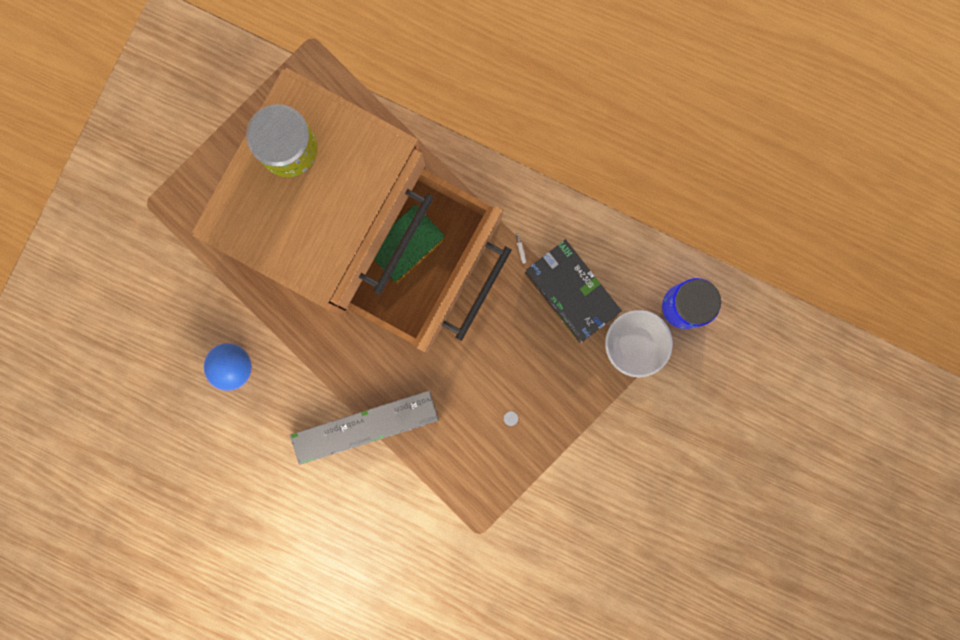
How far off is the jar seen at column 691, row 303 from whoever took this picture (feet)? Tell me briefly.
Maybe 6.7 feet.
Please report the distance between the lens and the ball seen at column 227, row 366. I need it in feet. Tell me briefly.
It's about 6.9 feet away.
Next, the distance between the ball seen at column 227, row 366 and the spot at column 318, row 167. I need it in feet. Tell me briefly.
About 1.2 feet, straight-line.
i need the depth for the spot at column 318, row 167
I need it in feet. Tell me briefly.
6.3 feet, roughly.
Who is nearer to the camera, the spot at column 490, row 130 or the box seen at column 364, row 427? Tell me briefly.
The box seen at column 364, row 427 is the nearer one.
Measure the box seen at column 364, row 427 to the jar seen at column 691, row 303, straight line. I need it in feet. Tell me briefly.
1.6 feet
